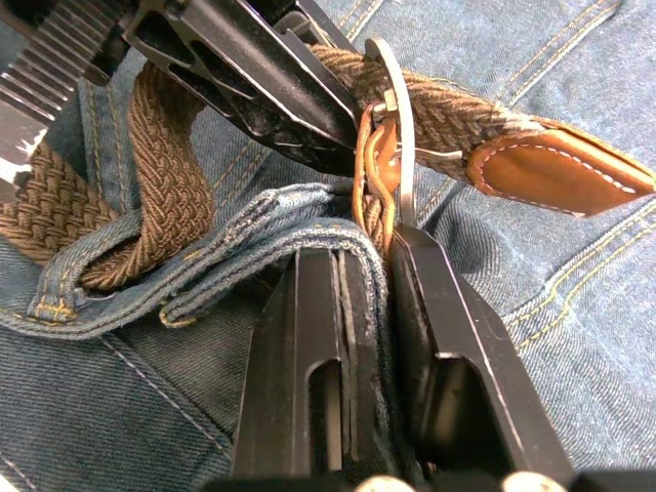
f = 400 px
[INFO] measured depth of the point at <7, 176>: 77 mm.
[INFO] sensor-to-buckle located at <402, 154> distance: 86 mm.
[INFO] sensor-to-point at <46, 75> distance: 80 mm.
